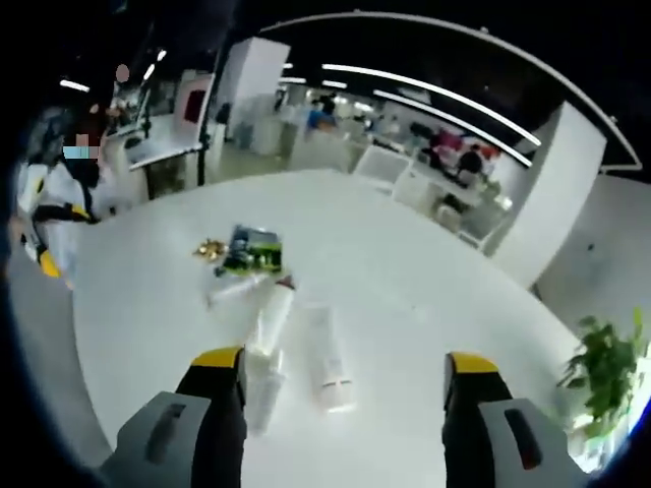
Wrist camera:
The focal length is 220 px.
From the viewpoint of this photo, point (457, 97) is 3059 mm away.
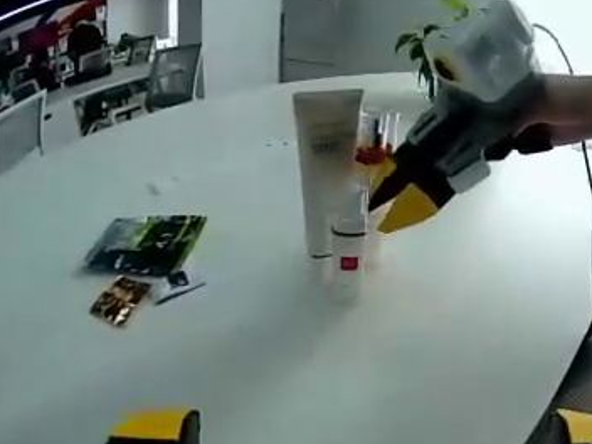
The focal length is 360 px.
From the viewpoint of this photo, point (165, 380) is 267 mm away.
